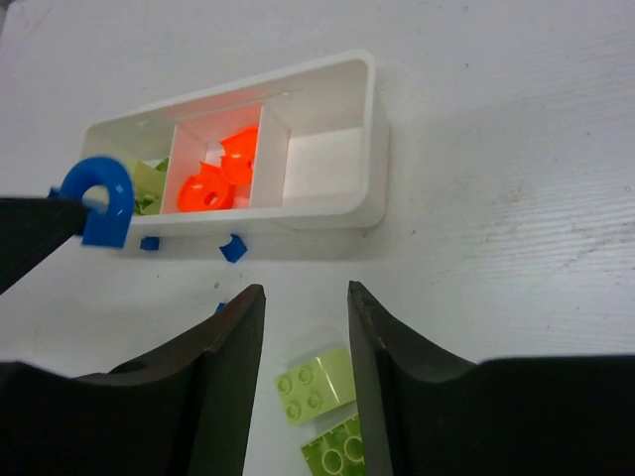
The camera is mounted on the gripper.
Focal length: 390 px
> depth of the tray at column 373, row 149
21.7 cm
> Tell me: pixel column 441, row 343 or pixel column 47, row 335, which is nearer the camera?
pixel column 441, row 343
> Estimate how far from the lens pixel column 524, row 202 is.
22.3 cm
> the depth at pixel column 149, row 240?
35.4 cm
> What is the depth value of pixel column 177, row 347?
8.7 cm
